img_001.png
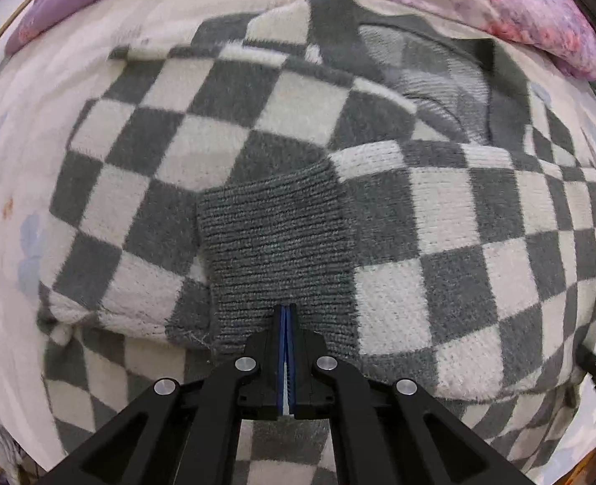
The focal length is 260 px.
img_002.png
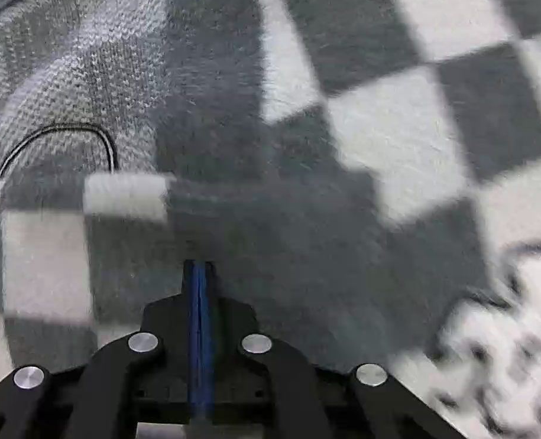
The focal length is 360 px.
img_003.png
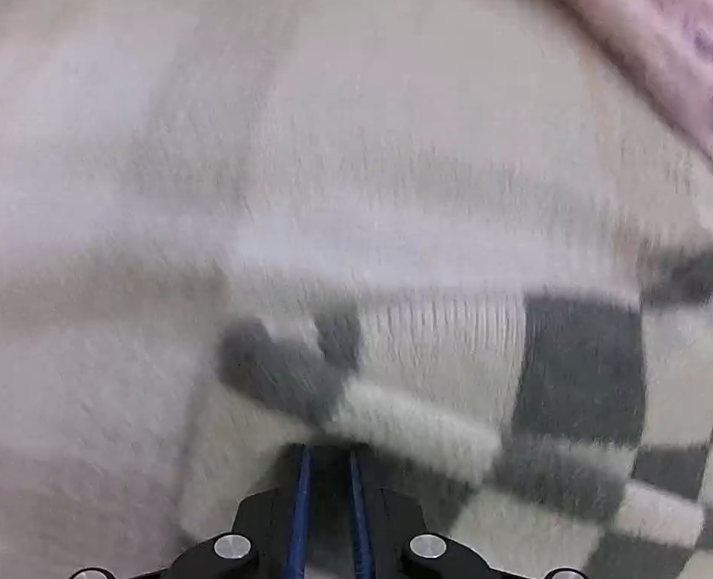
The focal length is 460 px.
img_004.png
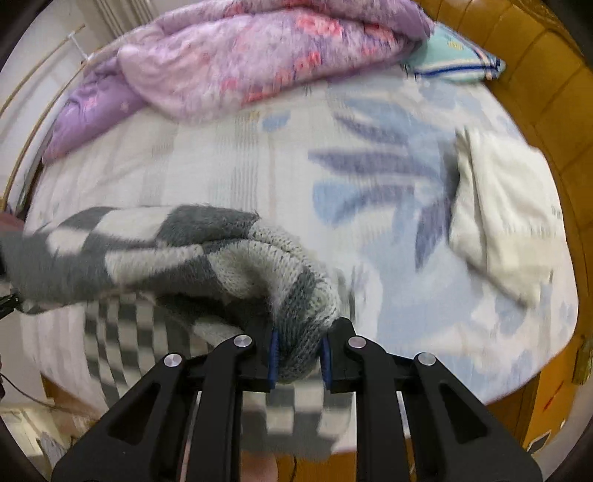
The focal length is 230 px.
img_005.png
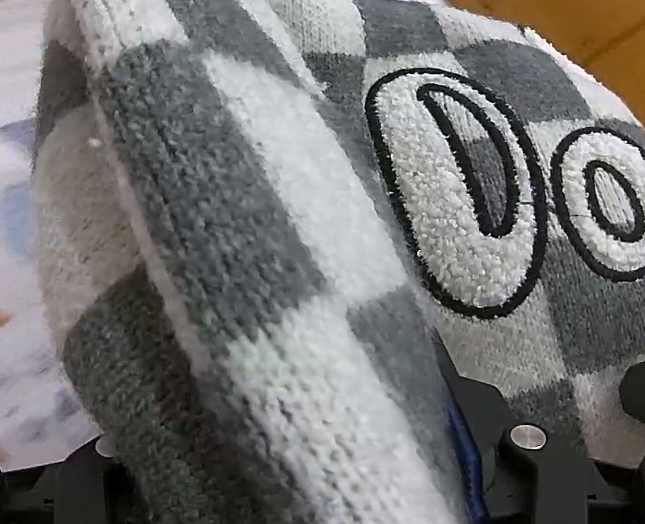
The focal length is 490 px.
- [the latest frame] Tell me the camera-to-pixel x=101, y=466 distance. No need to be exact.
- 0.07 m
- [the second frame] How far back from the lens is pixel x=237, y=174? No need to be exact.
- 0.13 m
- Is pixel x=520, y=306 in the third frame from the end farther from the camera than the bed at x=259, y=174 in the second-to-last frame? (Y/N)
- N
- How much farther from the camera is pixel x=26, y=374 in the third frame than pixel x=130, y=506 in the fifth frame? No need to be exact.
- 0.07 m
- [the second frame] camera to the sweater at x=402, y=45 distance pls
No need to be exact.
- 0.12 m
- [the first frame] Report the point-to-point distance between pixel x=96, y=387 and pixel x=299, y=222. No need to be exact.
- 0.18 m
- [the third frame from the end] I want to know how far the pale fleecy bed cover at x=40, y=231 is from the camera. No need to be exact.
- 0.15 m
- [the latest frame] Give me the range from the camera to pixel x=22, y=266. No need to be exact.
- 0.38 m
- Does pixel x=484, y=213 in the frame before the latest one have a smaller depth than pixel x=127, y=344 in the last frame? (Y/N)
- N
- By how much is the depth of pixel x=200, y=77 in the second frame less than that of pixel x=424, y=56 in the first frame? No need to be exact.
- 0.02 m
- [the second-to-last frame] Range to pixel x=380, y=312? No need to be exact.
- 0.33 m
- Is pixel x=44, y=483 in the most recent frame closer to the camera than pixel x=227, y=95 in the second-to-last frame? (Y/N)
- Y
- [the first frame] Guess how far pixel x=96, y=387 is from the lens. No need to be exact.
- 0.12 m
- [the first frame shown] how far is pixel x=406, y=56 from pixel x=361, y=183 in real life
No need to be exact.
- 0.13 m
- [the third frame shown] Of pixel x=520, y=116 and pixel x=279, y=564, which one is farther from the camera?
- pixel x=520, y=116
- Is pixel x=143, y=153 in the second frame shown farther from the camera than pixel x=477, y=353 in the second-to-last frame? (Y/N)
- N
